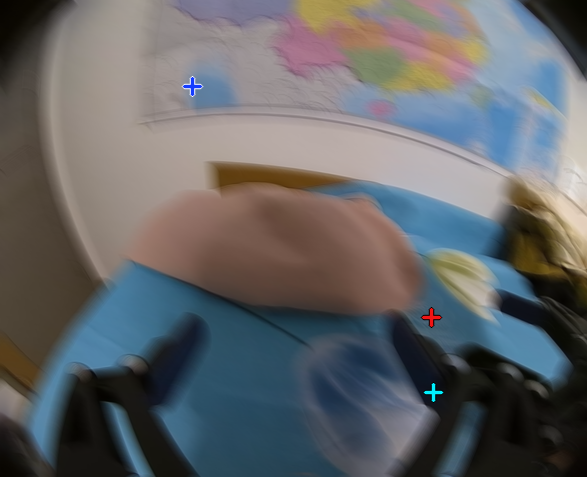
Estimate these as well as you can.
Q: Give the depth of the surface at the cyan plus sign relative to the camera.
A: ~6.1 cm
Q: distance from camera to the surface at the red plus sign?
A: ~20.4 cm
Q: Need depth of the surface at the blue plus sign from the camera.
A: ~30.8 cm
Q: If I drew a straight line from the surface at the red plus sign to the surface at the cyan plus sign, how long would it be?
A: ~17.2 cm
